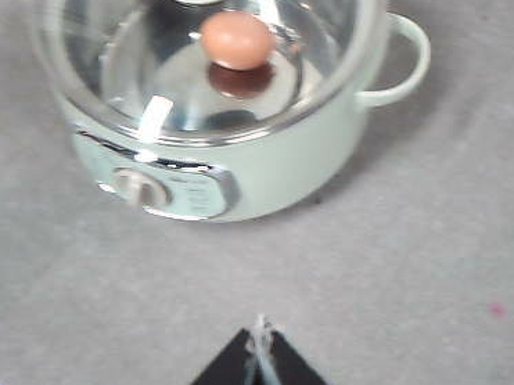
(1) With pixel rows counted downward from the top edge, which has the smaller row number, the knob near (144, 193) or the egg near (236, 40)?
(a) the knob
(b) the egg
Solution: b
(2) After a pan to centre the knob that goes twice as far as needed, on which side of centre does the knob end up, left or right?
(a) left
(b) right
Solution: b
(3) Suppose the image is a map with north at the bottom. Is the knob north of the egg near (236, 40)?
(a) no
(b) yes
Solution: b
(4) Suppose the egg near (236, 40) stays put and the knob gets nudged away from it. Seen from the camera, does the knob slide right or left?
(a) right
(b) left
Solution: b
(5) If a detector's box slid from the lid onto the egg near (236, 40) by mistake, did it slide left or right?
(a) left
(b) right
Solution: b
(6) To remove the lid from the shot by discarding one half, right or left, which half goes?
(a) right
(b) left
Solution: b
